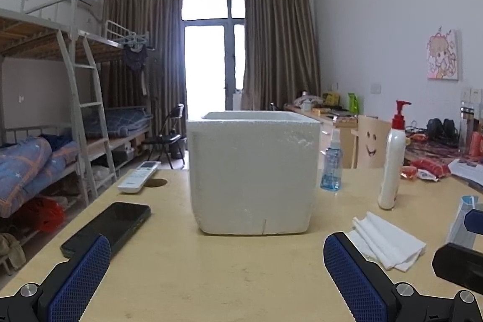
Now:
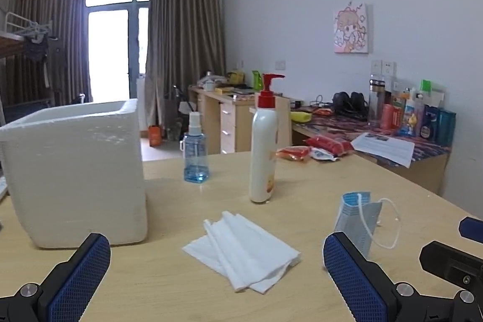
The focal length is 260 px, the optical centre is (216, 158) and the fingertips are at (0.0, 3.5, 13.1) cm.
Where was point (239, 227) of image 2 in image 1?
[380, 224]
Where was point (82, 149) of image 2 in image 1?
[274, 148]
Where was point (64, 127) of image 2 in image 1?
[263, 127]
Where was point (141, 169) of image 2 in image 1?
[316, 171]
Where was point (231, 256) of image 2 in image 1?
[380, 245]
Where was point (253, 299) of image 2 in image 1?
[398, 275]
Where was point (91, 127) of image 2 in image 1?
[287, 130]
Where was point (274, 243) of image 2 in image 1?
[408, 238]
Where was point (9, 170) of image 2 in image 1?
[196, 160]
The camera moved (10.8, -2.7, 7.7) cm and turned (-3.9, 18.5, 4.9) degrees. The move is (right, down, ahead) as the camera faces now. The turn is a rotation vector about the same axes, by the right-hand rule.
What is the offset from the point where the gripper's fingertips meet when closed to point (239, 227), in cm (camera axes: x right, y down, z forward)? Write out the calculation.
Same point in image 1: (380, 224)
Lens distortion: too large to triangulate
Estimated depth ≈ 31.4 cm
Right of the camera ≈ 2.9 cm
Down from the camera ≈ 8.5 cm
From the fingertips = (right, down, depth) − fingertips = (2.9, 8.5, 31.4) − (0.0, 3.5, 13.1) = (2.9, 5.0, 18.3) cm
Would the fingertips close on that exact spot? no
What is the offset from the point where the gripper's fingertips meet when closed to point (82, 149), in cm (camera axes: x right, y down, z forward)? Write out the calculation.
Same point in image 1: (274, 148)
Lens distortion: too large to triangulate
Estimated depth ≈ 24.5 cm
Right of the camera ≈ -14.0 cm
Down from the camera ≈ -1.0 cm
From the fingertips = (right, down, depth) − fingertips = (-14.0, -1.0, 24.5) − (0.0, 3.5, 13.1) = (-14.0, -4.5, 11.4) cm
Would the fingertips close on that exact spot? no
